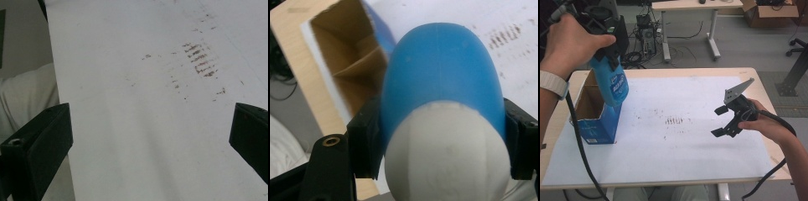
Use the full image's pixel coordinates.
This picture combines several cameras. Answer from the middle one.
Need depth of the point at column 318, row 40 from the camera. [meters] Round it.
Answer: The camera is 0.32 meters from the point at column 318, row 40.
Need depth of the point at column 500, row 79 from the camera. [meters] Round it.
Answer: The camera is 0.40 meters from the point at column 500, row 79.
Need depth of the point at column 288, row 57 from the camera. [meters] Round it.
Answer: The camera is 0.55 meters from the point at column 288, row 57.
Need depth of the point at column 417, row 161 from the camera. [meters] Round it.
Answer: The camera is 0.05 meters from the point at column 417, row 161.
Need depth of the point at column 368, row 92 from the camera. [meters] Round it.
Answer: The camera is 0.41 meters from the point at column 368, row 92.
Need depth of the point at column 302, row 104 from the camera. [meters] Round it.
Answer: The camera is 1.32 meters from the point at column 302, row 104.
